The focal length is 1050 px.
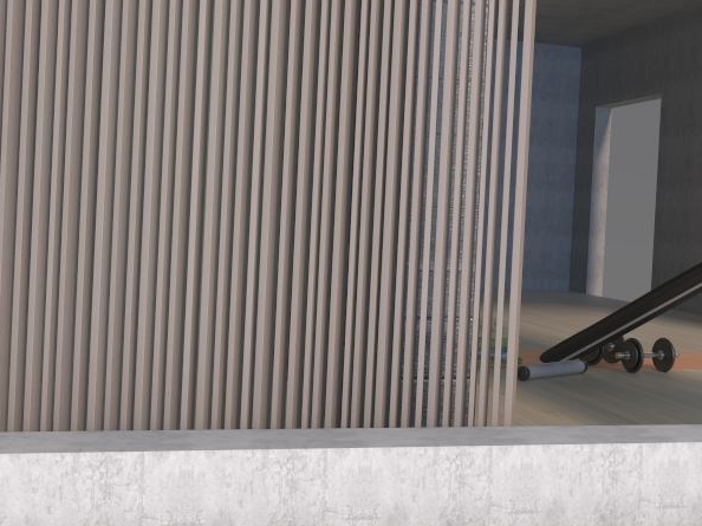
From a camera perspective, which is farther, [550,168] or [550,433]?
[550,168]

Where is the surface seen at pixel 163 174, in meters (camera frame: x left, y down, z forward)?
(0.37, -0.18, 2.11)

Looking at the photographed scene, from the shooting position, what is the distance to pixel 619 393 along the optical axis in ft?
14.7

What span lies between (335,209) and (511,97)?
0.46m

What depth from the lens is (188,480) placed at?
1947mm

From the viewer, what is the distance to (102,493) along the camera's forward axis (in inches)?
75.4

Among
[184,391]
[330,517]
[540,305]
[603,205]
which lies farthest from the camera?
[603,205]

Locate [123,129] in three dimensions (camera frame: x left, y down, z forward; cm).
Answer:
(44, -26, 209)

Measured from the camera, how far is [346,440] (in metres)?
2.08

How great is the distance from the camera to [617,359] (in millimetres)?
5391

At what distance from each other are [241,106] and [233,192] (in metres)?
0.17

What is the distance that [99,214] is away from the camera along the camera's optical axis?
2092 millimetres

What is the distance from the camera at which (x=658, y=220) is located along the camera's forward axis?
32.3ft

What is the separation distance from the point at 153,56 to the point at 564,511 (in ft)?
4.03

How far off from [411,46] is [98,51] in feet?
2.08

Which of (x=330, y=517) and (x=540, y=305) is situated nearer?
(x=330, y=517)

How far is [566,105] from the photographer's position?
11686mm

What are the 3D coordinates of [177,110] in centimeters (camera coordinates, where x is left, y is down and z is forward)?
(35, -31, 214)

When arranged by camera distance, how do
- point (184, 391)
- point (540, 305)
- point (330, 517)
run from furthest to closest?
point (540, 305), point (184, 391), point (330, 517)

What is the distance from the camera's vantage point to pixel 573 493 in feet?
6.95

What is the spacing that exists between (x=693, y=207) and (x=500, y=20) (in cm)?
753

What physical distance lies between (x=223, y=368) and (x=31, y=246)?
445 mm

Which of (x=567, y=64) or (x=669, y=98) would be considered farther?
(x=567, y=64)
